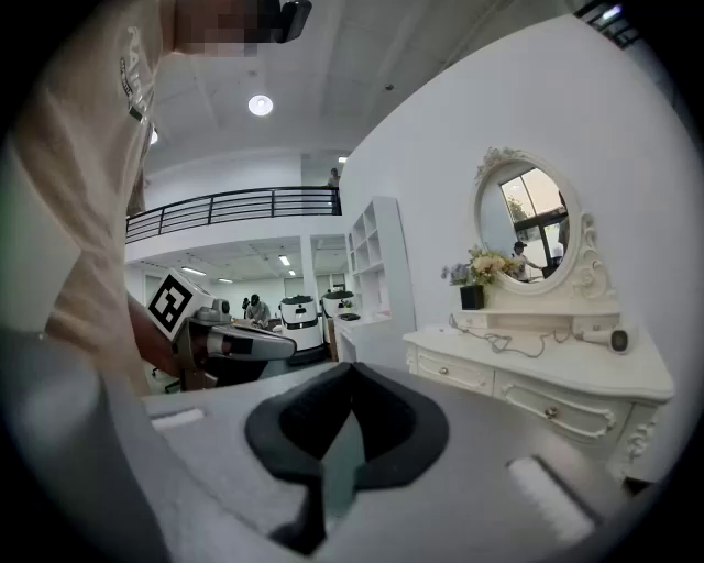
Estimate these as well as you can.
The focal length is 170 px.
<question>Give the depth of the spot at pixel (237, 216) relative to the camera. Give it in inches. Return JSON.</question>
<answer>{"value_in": 127.9}</answer>
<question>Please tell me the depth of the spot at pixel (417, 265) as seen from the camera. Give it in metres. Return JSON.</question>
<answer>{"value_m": 1.412}</answer>
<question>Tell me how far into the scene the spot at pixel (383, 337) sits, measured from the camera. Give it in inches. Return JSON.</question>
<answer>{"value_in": 55.5}</answer>
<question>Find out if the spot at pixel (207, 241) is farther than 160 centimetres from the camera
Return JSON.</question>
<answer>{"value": true}</answer>
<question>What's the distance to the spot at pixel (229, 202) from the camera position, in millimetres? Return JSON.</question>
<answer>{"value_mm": 3232}</answer>
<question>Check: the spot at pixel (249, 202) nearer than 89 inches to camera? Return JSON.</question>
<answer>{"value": false}</answer>
